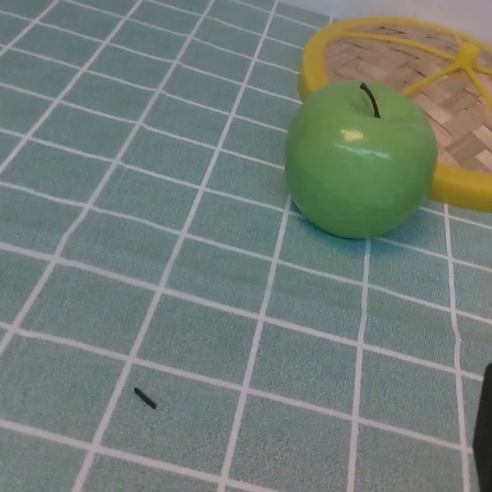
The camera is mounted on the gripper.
- Do you know how wide the green apple is? Reply in plain English.
- Approximately 3.1 inches.
